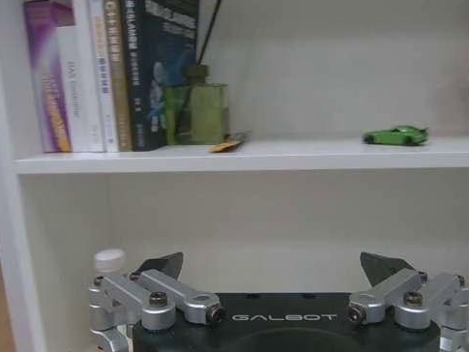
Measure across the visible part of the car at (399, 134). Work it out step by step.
Real size ~ 7.8 cm
Edge pixels: (365, 133), (427, 136)
Size in the image = sqrt((427 - 365)**2 + (136 - 133)**2) = 62 px
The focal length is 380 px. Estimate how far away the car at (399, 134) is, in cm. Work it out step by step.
Depth = focal length * real size / size in the image = 380 * 7.8 / 62 = 47.8 cm
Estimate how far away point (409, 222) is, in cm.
69.4
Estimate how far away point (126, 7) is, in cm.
48.2
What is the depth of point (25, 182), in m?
0.503
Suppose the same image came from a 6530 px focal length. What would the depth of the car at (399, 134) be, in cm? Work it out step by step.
Depth = focal length * real size / size in the image = 6530 * 7.8 / 62 = 821.5 cm
